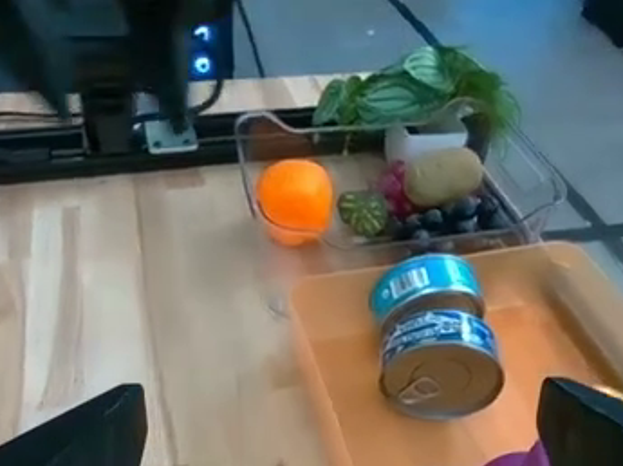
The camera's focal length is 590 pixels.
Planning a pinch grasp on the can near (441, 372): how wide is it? 0.078 meters
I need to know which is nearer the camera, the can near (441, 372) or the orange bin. the can
